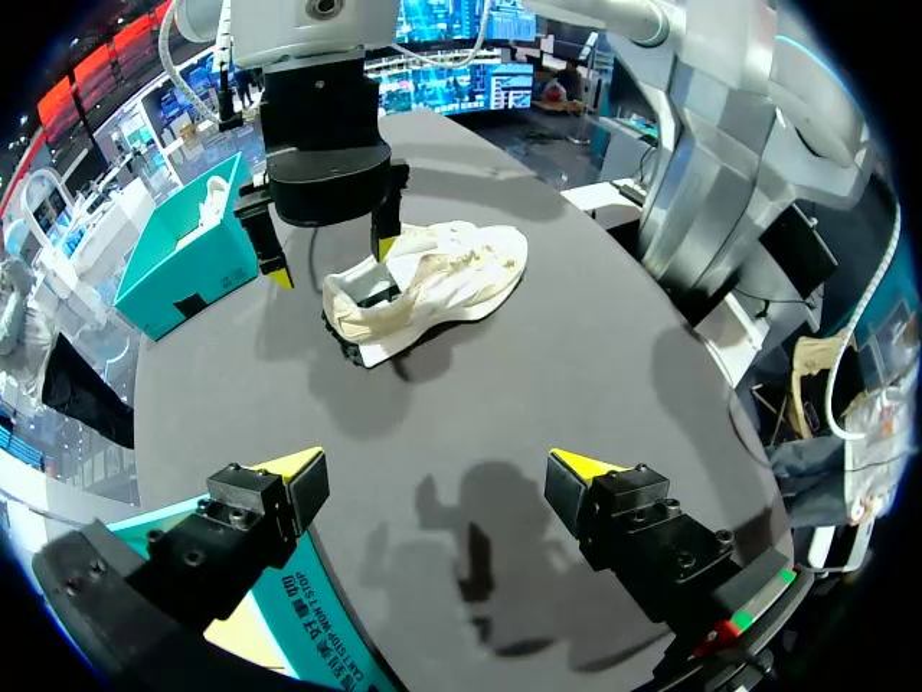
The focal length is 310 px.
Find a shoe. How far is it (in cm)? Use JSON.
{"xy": [448, 276], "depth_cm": 33.9}
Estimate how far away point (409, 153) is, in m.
0.654
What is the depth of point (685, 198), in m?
0.484
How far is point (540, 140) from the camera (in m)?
2.254
